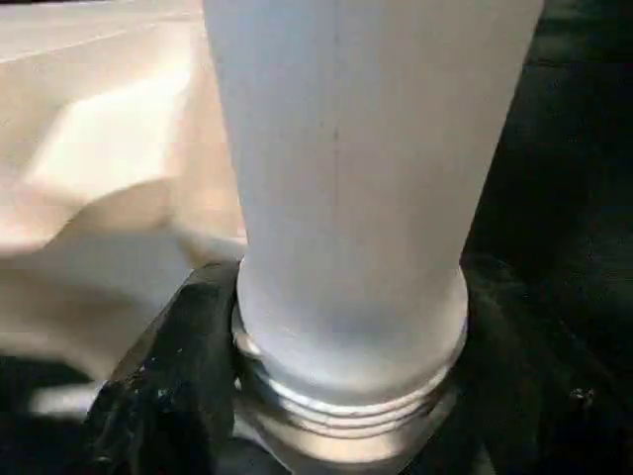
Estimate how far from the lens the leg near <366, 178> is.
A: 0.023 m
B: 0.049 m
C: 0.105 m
B: 0.049 m
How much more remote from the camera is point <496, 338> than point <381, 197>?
0.022 m
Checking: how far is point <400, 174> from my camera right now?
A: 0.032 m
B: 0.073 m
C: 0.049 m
C: 0.049 m
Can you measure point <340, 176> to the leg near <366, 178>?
0.003 m
